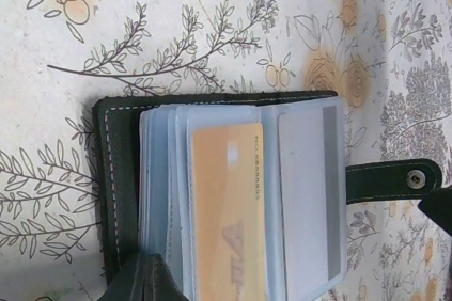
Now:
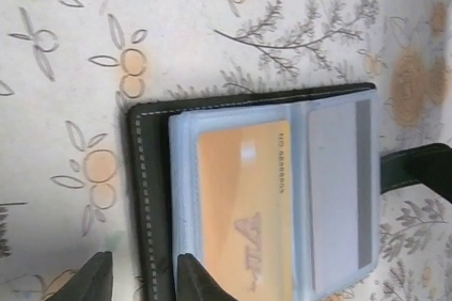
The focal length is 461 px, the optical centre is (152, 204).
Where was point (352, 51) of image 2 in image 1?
[249, 63]
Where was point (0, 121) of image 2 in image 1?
out of view
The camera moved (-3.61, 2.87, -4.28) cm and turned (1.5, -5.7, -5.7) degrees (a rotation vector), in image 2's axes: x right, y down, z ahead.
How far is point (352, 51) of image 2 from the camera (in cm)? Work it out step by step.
In image 1: (249, 63)
Lens distortion: small
Corrected for the turn = (249, 63) rotated by (-1.5, 5.7, 5.7) degrees = (310, 85)
Shift in x = 310 - 352 = -42 px
Pixels from centre = 310 - 152 = 158 px
Depth = (focal length * move right - pixels from centre * move ahead) / shift = (461 * (-3.61) - 158 * (-4.28)) / (-42) = (-1664.21 - (-676.24)) / (-42) = -987.97 / (-42) = 23.5 cm
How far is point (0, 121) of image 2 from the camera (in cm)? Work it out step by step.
In image 1: out of view, so can't triangulate
Depth by eye: about 13.0 cm
